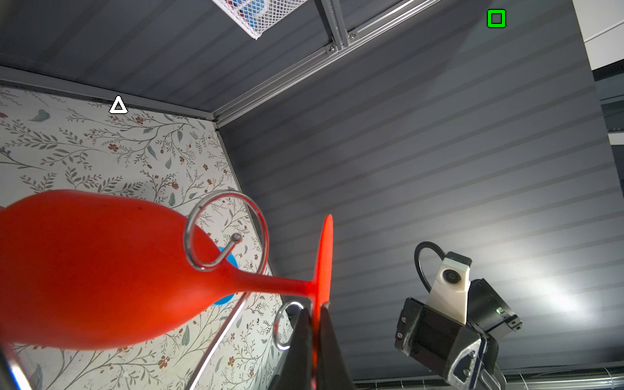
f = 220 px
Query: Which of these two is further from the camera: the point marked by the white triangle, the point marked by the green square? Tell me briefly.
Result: The point marked by the green square lies farther out.
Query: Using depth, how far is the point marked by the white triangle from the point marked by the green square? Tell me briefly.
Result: It comes to 87.4 centimetres.
